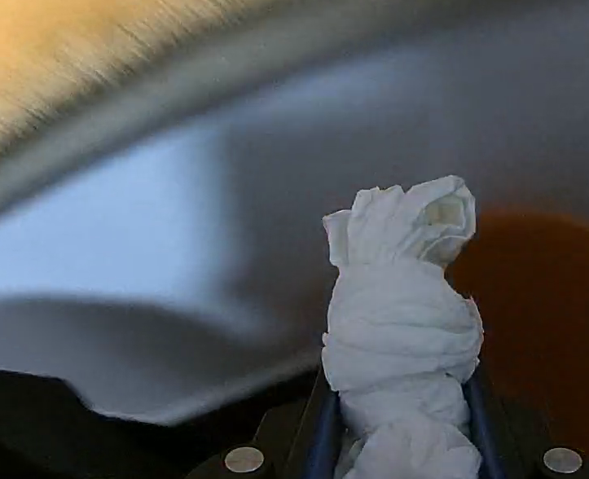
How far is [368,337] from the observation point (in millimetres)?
101

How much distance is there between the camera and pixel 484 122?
9.66 inches

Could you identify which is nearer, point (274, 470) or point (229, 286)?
point (274, 470)

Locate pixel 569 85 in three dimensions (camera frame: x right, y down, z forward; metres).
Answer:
(0.148, -0.088, 0.237)

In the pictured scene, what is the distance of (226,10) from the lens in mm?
116

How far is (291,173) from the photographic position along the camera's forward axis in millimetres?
233

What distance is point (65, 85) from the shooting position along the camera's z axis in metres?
0.114

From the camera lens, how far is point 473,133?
252 mm

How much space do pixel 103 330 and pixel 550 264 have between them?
0.291 meters

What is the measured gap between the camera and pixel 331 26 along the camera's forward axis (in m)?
0.135

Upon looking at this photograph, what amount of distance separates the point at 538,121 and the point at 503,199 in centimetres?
7.5

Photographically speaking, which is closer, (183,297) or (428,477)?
(428,477)

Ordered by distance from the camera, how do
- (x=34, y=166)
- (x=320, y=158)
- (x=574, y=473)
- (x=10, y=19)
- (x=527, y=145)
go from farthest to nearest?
1. (x=527, y=145)
2. (x=320, y=158)
3. (x=34, y=166)
4. (x=10, y=19)
5. (x=574, y=473)

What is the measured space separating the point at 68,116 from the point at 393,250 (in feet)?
0.298

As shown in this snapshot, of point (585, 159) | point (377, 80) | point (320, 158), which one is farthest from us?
point (585, 159)

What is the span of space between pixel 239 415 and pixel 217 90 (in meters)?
0.351

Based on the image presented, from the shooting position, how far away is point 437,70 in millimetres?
204

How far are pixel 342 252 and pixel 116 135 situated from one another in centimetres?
7.7

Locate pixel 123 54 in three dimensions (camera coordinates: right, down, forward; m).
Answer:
(-0.044, -0.045, 0.114)

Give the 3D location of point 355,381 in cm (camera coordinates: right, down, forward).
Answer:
(1.2, 2.9, 10.0)

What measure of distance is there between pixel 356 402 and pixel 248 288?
0.212m

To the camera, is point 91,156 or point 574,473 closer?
point 574,473

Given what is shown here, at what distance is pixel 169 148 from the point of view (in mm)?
193
